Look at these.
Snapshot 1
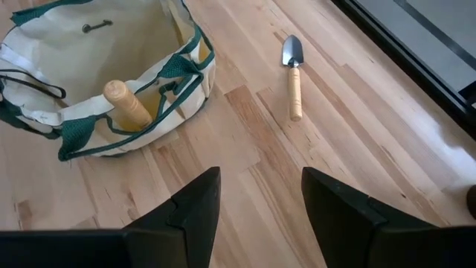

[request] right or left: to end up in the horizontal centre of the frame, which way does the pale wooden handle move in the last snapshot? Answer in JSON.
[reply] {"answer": "right"}
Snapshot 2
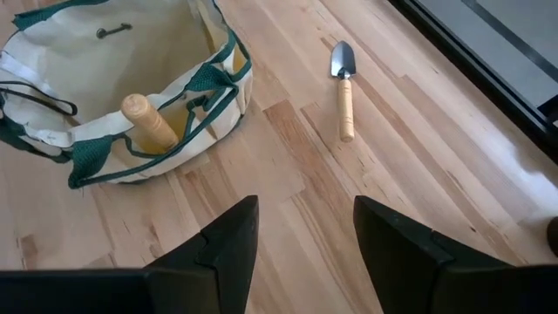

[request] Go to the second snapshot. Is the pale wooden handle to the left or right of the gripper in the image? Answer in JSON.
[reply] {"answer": "left"}
